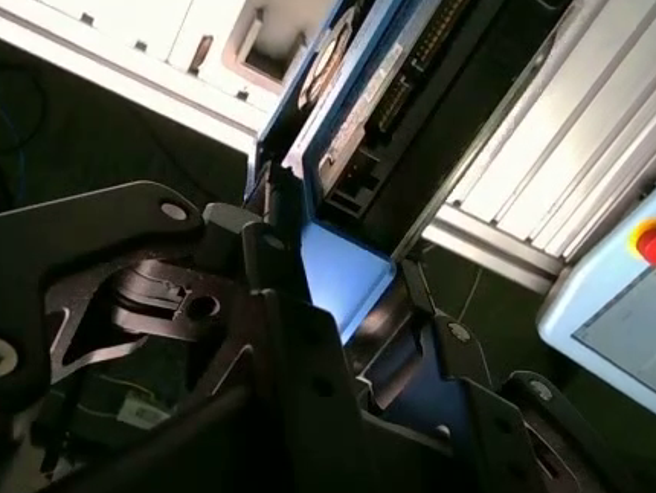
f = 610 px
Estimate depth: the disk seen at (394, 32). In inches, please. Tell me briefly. The disk seen at (394, 32) is at a depth of 5.3 in.
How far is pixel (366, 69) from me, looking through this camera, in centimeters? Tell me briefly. Relative to the camera, pixel (366, 69) sits at a depth of 14.1 cm.
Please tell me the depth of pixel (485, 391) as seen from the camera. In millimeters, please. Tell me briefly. In this image, the depth of pixel (485, 391) is roughly 101 mm.
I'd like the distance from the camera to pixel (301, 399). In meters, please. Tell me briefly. The camera is separated from pixel (301, 399) by 0.077 m.
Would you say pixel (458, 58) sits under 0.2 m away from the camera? Yes.
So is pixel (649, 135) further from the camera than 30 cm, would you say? Yes.
